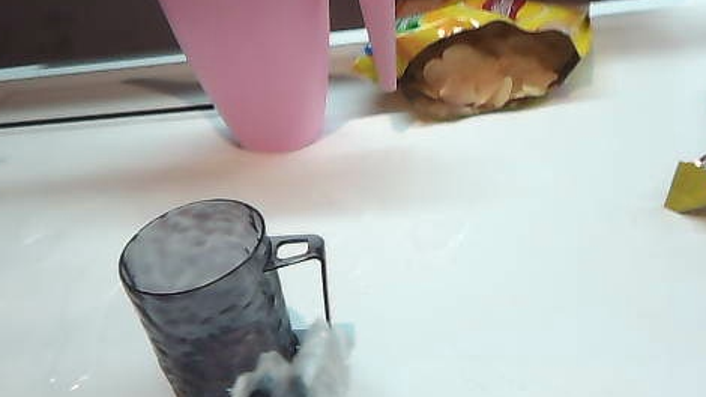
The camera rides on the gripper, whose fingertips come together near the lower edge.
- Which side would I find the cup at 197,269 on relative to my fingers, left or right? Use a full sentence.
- To reach the cup at 197,269, the hand has to go left.
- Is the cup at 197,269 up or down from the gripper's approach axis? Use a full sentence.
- In the end effector's frame, the vertical direction toward the cup at 197,269 is down.
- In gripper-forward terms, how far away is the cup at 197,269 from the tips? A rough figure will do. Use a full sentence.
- The approach depth from the fingertips to the cup at 197,269 is about 21 centimetres.
